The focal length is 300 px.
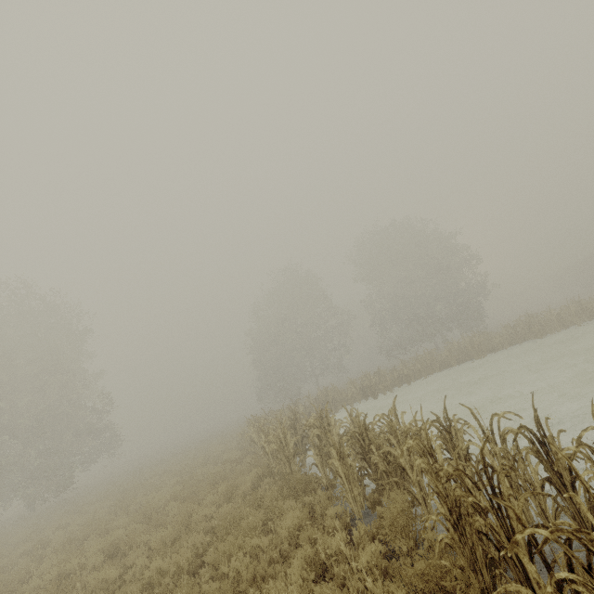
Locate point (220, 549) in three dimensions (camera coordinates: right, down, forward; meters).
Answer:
(-1.40, 4.63, 5.44)

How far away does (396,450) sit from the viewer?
580 centimetres

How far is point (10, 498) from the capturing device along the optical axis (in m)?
20.5

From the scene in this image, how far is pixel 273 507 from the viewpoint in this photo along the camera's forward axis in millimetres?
7094

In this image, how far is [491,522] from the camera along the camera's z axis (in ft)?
9.29

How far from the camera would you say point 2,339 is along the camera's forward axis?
942 inches

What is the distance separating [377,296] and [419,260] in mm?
9422

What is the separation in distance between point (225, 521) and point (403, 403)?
13.9 meters

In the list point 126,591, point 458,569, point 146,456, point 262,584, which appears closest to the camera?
point 458,569

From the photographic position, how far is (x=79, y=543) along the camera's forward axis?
33.9 ft

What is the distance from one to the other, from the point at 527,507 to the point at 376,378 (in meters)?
18.3

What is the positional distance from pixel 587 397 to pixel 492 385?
6.36m

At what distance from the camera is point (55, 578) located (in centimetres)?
743

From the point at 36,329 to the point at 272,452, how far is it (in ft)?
82.0

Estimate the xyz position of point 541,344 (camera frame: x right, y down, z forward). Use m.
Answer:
(16.42, 3.21, 19.94)

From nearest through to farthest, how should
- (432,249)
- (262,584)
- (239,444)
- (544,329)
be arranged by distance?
1. (262,584)
2. (239,444)
3. (544,329)
4. (432,249)

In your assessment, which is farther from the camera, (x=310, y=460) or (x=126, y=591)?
(x=310, y=460)

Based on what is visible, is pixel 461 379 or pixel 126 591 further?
pixel 461 379

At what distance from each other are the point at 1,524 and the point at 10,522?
1772mm

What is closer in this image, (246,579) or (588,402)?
(246,579)

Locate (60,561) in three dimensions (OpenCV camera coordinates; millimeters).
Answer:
(-6505, 7298, 8180)
